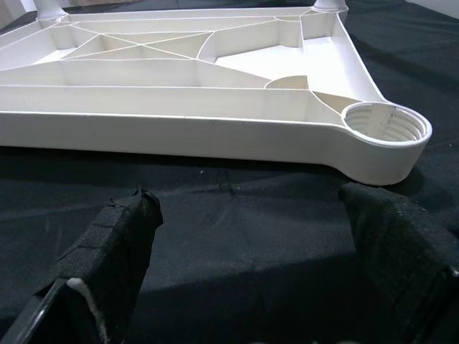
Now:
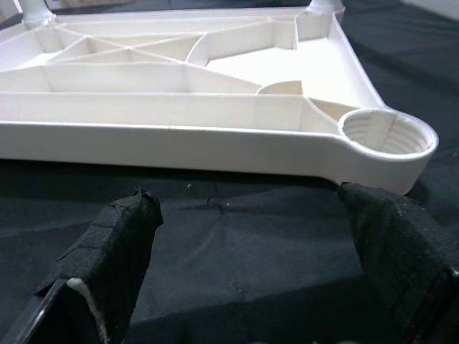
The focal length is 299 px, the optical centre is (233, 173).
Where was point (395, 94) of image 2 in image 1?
[396, 89]
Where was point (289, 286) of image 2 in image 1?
[295, 258]
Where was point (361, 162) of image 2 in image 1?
[362, 149]
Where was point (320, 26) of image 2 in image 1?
[325, 25]
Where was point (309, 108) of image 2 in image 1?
[314, 101]
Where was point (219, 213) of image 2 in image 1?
[231, 196]
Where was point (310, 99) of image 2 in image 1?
[314, 93]
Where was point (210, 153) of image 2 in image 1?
[221, 142]
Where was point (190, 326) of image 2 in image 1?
[206, 292]
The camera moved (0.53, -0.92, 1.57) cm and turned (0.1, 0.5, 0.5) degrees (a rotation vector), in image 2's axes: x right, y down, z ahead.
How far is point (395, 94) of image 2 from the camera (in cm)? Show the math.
In image 1: (396, 89)
Lens distortion: small
With the camera's turn undone = (396, 89) rotated by (-0.1, -0.5, -0.5) degrees = (392, 89)
Disparity in y = 89 - 94 = -5 px, too small to triangulate
Estimated depth: about 29.9 cm
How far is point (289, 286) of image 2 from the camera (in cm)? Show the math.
In image 1: (295, 258)
Lens distortion: small
With the camera's turn undone = (295, 258) rotated by (-0.1, -0.5, -0.5) degrees = (293, 258)
Disparity in y = 258 - 286 = -28 px
Pixels from centre = 258 - 173 = 85 px
Depth = (focal length * move down - pixels from centre * move ahead) / disparity = (299 * (-0.92) - 85 * 1.57) / (-28) = (-275.08 - 133.45) / (-28) = -408.53 / (-28) = 14.6 cm
